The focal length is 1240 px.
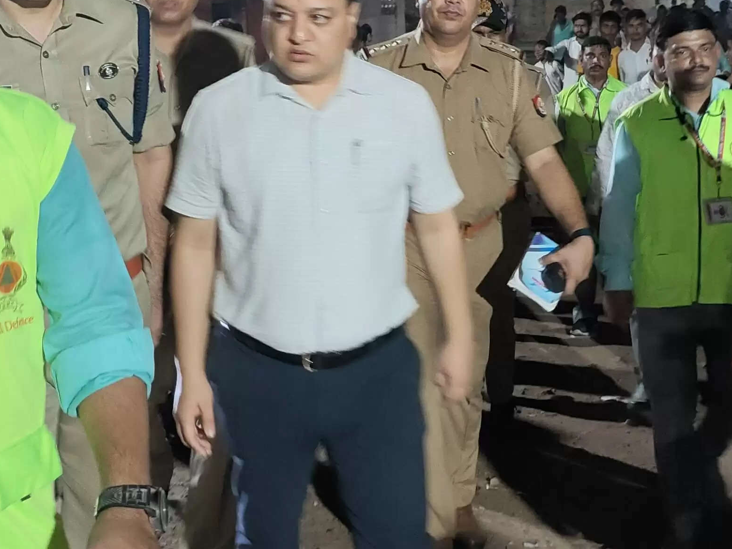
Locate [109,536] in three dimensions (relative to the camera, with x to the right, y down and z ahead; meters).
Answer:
(-0.42, 0.43, 2.06)

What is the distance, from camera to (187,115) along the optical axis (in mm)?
3527

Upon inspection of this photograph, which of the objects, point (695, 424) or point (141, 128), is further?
point (695, 424)

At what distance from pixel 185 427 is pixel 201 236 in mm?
550

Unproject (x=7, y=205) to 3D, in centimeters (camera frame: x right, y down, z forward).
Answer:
(-61, -12, 210)

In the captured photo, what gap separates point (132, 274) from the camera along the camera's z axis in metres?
3.93

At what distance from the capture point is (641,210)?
4969 mm

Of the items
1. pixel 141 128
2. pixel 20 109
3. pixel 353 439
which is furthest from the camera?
pixel 141 128

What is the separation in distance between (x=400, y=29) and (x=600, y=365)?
3222 centimetres

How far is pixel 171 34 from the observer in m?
5.19

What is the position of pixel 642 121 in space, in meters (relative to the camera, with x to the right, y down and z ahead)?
(1.12, -0.62, 5.03)

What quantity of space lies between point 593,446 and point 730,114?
208 centimetres

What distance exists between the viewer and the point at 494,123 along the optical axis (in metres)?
4.82

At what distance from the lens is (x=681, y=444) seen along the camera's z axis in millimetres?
4858

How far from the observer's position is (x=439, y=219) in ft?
11.6

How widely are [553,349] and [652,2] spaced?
49.1 m

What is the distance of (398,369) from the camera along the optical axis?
3416 millimetres

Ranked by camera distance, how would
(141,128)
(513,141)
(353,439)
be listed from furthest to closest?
(513,141) → (141,128) → (353,439)

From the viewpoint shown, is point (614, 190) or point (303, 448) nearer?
point (303, 448)

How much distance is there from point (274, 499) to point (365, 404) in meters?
0.39

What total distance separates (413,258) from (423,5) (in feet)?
3.51

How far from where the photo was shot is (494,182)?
492cm
